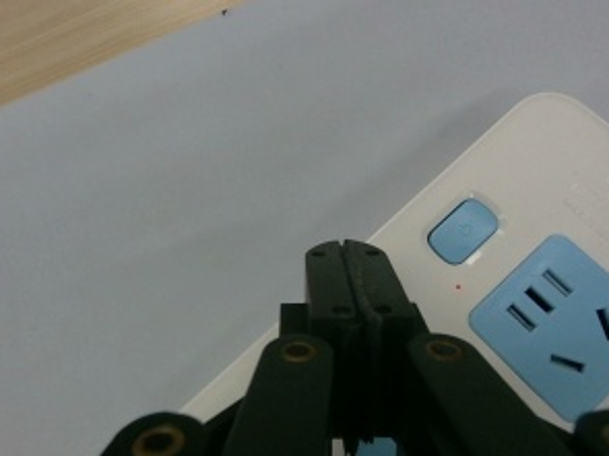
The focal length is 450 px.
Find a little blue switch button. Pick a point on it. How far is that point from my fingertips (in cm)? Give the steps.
Where the fingertips would meet: pixel (343, 277), depth ≈ 11.4 cm
Little blue switch button: pixel (465, 230), depth ≈ 11.7 cm
Ahead = object depth - fingertip depth = 11.7 - 11.4 = 0.3 cm
Right of the fingertips ≈ 3.2 cm
Down from the fingertips ≈ -1.2 cm
Total distance = √(ahead² + right² + down²) = √(0.3² + 3.2² + (-1.2)²) = 3.4 cm
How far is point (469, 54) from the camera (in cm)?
16.5
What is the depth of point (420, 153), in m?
0.157
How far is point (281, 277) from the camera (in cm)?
15.1
